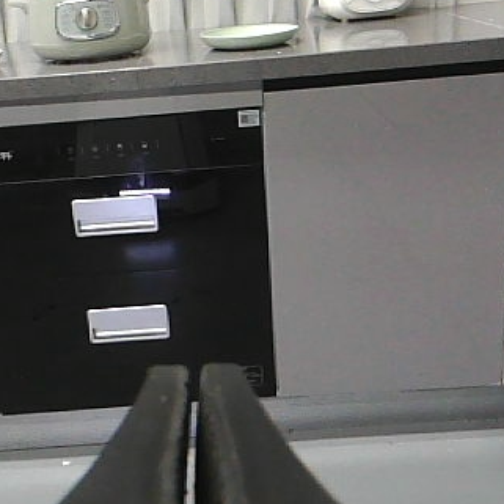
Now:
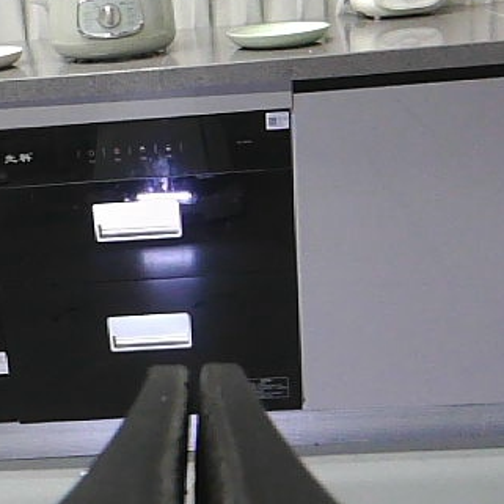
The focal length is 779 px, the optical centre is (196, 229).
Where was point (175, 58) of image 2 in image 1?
[150, 59]
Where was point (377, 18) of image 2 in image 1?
[345, 20]
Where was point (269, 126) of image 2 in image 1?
[241, 123]
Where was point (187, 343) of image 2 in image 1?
[165, 333]
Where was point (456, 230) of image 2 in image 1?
[420, 222]
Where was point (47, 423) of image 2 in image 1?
[29, 414]
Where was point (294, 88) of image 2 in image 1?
[265, 87]
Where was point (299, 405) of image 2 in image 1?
[273, 393]
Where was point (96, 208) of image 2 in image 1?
[75, 203]
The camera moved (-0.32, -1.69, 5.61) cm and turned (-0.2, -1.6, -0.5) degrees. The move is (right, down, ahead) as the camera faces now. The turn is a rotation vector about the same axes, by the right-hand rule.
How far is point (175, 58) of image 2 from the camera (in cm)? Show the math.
Match in image 1: (150, 59)
Lens distortion: small
Without the rotation = (150, 59) rotated by (0.2, 1.6, 0.5) degrees = (173, 56)
Disparity in x = 173 − 175 = -2 px, too small to triangulate
Depth ≈ 144.2 cm
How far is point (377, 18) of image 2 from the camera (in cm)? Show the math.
Match in image 1: (345, 20)
Lens distortion: small
Without the rotation = (345, 20) rotated by (0.2, 1.6, 0.5) degrees = (370, 17)
Disparity in x = 370 − 377 = -7 px, too small to triangulate
Depth ≈ 175.6 cm
